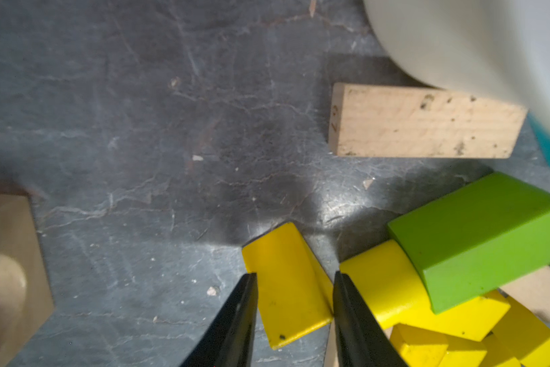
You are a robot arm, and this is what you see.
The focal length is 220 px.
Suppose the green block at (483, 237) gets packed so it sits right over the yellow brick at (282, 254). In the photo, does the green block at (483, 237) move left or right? left
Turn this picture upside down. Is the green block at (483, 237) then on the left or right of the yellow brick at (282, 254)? left
